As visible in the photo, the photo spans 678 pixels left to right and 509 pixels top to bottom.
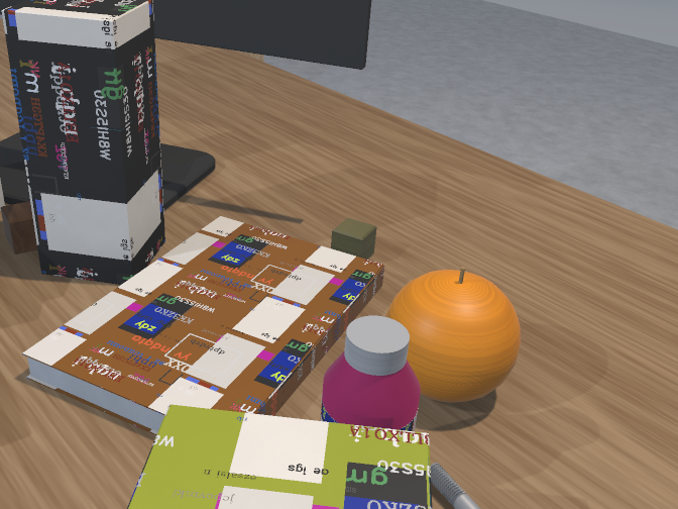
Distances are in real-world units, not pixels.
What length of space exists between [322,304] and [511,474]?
17.0cm

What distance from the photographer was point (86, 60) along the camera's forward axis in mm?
467

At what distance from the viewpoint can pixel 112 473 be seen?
39.3 centimetres

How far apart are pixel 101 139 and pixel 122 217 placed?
0.06m

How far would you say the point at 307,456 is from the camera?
309mm

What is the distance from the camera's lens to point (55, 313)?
1.684ft

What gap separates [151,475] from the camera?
293 millimetres

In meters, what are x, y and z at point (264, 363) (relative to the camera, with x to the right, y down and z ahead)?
(-0.046, 0.067, 0.453)

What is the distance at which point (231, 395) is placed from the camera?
16.72 inches

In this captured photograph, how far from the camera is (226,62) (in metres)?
1.08

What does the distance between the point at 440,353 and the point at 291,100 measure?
60.1cm

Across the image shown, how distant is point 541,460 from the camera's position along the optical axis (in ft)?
1.40

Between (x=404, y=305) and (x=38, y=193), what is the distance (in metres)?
0.28

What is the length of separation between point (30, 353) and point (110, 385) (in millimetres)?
60

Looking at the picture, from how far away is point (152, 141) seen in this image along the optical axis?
55.1cm

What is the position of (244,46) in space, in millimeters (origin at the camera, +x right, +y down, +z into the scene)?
(-77, -169, 599)

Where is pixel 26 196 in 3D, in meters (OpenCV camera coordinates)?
(-0.276, -0.051, 0.644)
